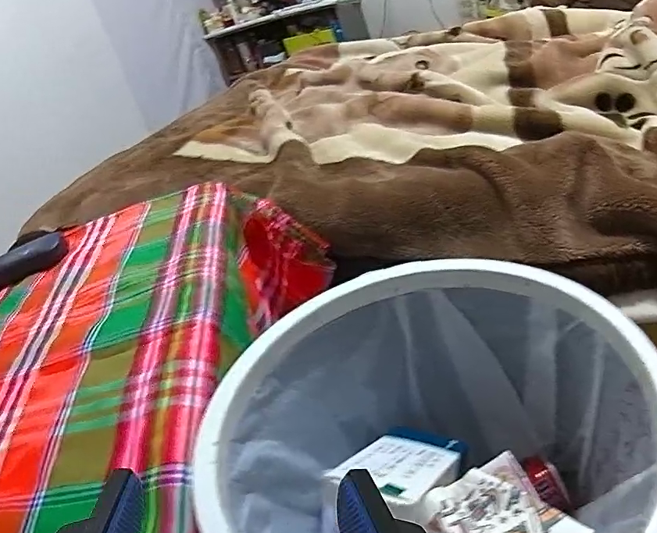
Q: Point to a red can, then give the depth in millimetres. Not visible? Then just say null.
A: 546,482, 261 mm
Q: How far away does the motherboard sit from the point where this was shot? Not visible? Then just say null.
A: null
